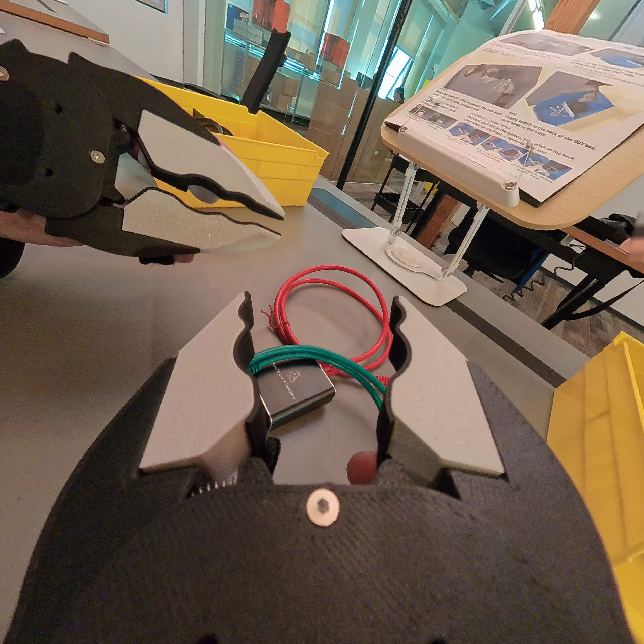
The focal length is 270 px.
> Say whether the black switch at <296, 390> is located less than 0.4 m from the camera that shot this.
yes
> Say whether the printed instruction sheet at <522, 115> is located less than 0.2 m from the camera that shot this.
no
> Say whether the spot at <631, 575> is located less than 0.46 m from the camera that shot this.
yes
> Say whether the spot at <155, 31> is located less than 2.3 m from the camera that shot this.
no
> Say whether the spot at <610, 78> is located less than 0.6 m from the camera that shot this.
yes
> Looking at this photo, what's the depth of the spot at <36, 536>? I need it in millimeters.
Estimated at 128 mm.
